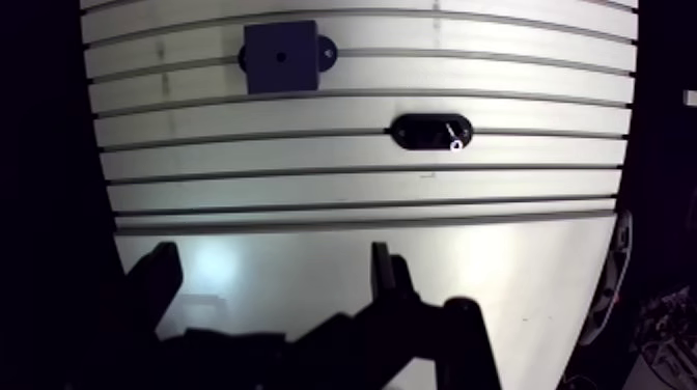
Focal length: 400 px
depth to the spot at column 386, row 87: 471mm.
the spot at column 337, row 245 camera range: 546mm.
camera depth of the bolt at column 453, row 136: 464mm.
